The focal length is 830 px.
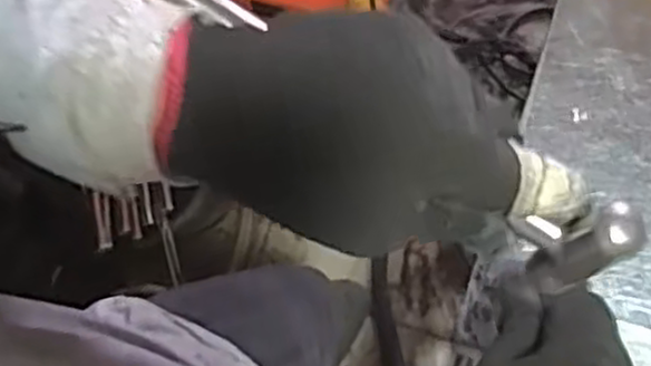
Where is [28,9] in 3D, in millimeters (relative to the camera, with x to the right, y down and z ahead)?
(-106, -64, 329)

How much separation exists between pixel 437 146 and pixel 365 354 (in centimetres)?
120.8

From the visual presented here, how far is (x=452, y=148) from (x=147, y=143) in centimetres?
11.5

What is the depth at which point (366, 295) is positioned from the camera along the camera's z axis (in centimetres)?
149.7

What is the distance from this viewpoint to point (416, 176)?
0.318 metres

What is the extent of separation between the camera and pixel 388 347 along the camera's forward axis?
1468 millimetres

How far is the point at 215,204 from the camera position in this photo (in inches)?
60.68

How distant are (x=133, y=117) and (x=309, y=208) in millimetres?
73

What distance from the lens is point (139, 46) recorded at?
33.2 cm

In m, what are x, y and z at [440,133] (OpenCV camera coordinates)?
(0.045, -0.019, 0.316)

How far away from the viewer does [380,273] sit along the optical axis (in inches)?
58.92

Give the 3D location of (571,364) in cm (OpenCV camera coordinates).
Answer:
(12.7, 9.4, 41.3)

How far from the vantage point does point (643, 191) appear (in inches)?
22.40

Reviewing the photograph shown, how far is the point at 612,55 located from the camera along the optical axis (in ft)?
2.050

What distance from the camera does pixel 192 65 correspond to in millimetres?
331

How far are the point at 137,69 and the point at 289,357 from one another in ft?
1.217
